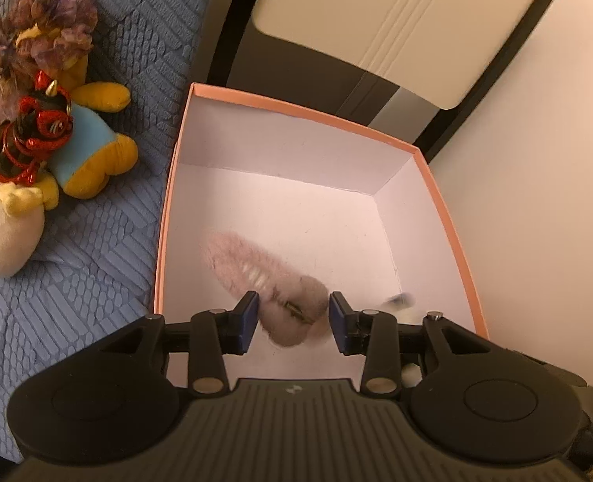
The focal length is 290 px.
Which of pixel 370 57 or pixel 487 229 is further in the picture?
pixel 487 229

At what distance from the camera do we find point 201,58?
24.3cm

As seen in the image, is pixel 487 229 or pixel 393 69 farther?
pixel 487 229

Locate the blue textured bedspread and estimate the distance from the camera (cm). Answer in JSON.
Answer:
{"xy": [80, 278], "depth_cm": 23.1}

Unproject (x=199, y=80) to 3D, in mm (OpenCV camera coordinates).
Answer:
(-103, -168, 262)

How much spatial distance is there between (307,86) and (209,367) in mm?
656

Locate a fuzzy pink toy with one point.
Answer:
(256, 269)

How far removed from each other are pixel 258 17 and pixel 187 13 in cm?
7.0

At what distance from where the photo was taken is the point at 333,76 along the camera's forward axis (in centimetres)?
58.0

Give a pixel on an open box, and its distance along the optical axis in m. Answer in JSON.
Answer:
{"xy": [315, 119], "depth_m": 0.308}

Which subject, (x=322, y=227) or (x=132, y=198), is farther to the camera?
(x=322, y=227)

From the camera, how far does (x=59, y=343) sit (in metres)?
0.193

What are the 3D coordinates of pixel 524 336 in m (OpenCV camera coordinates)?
(0.290, 0.124, 0.272)

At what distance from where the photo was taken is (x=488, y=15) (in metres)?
0.198

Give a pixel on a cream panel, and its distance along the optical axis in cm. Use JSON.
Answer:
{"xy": [393, 31], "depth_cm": 23.6}

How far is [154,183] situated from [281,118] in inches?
6.60

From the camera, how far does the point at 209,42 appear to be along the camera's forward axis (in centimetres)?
22.8

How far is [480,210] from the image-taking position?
1.172 feet

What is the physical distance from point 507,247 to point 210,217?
376 millimetres

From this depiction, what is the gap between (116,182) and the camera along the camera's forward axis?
0.943ft

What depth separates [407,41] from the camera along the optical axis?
24.5 centimetres

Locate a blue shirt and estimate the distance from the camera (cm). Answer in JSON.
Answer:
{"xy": [92, 148], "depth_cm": 21.4}

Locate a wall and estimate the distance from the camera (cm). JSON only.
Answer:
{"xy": [537, 180], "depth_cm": 27.2}
